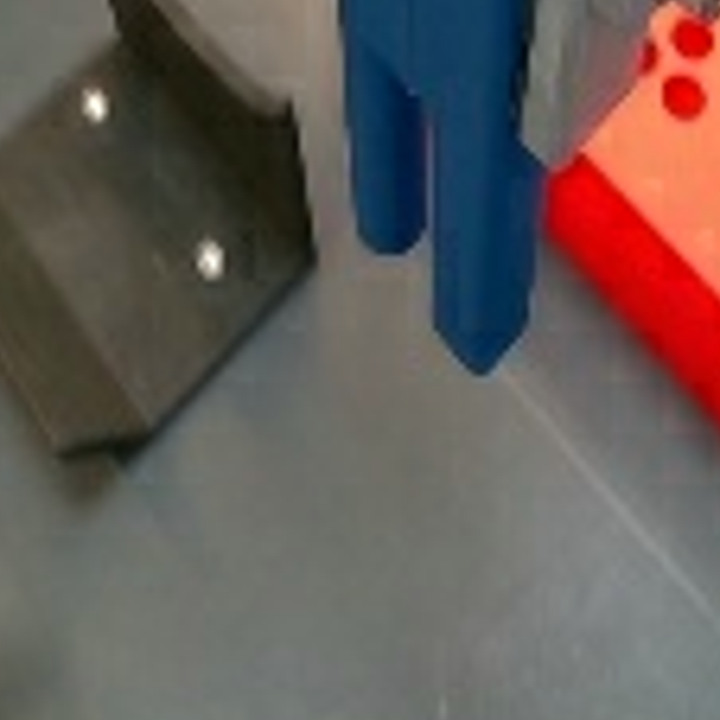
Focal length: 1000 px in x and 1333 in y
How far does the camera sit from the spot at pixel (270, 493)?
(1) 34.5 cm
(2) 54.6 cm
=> 1
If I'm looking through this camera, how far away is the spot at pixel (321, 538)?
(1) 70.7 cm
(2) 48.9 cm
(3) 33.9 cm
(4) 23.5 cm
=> 3
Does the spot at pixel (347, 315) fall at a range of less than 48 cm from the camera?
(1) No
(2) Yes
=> 2
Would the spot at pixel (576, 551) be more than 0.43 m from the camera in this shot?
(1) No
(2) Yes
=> 1
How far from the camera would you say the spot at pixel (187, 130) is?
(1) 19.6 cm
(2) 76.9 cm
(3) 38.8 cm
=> 3
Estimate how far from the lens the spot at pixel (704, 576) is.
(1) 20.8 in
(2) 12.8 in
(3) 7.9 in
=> 2
